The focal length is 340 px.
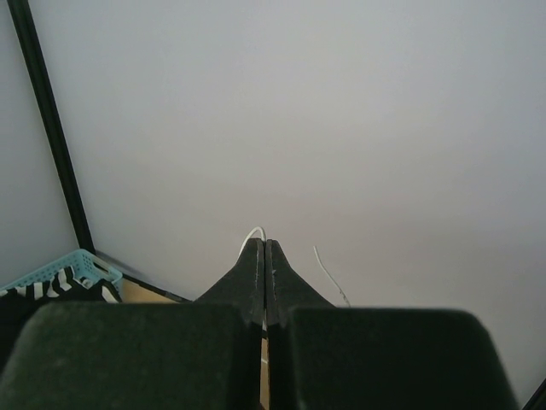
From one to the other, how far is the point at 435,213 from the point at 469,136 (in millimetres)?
138

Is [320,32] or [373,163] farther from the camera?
[373,163]

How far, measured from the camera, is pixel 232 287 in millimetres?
90

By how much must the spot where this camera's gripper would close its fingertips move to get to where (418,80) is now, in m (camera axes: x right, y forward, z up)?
(0.219, 0.347, 0.206)

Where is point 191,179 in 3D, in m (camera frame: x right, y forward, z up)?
(-0.193, 0.777, 0.063)

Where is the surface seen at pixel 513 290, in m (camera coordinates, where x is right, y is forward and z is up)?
(0.411, 0.572, -0.145)

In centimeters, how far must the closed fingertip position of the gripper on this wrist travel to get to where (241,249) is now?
66.9

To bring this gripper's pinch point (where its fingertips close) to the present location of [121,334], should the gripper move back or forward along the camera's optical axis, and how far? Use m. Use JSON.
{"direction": "back", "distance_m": 0.117}

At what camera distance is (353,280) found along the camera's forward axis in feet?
2.32

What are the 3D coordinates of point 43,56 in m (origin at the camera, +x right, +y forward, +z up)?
(-0.569, 0.813, 0.368)

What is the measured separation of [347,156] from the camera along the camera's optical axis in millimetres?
594

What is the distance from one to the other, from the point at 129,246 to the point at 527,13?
102.2 cm

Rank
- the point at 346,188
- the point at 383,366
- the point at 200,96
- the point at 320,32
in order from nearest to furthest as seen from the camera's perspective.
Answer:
the point at 383,366
the point at 320,32
the point at 346,188
the point at 200,96

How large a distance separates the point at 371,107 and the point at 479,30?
0.17 meters

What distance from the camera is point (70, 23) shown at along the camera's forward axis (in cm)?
73.0

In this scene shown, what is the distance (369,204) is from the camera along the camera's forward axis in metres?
0.62

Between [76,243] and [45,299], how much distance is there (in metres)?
0.20

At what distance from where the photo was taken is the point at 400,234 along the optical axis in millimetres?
616

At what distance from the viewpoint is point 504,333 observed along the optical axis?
61.4cm

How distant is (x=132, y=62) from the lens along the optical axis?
70.4 centimetres

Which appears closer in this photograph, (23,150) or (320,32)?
(320,32)

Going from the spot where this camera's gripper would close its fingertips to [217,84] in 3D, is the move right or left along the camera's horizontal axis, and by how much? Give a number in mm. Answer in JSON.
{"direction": "left", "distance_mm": 106}

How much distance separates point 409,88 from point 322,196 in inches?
9.57

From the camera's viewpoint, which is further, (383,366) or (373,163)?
(373,163)

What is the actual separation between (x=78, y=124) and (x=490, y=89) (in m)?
0.91

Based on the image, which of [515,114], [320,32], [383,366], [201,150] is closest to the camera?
[383,366]

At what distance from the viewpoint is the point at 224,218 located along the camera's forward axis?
0.79 meters
